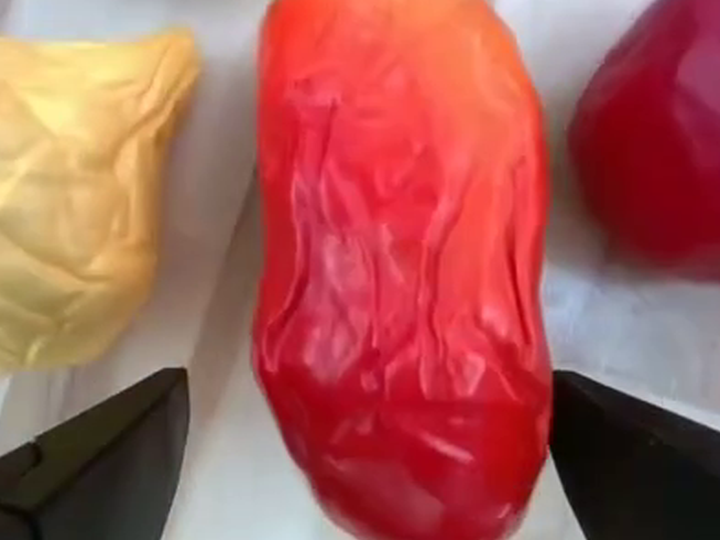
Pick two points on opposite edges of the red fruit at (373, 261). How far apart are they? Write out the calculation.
Physical size ≈ 4.2 cm
Endpoints: (266, 261), (541, 261)
Size in the image = 541 - 266 = 275 px
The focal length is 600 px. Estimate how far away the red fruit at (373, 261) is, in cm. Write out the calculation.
Distance from the camera = focal length × physical size / size in the image = 600 × 4.2 / 275 = 9.2 cm
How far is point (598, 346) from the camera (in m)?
0.144
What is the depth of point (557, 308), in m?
0.144
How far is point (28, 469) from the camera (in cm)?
6.8
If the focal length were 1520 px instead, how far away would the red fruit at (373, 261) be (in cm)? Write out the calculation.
Distance from the camera = focal length × physical size / size in the image = 1520 × 4.2 / 275 = 23.2 cm
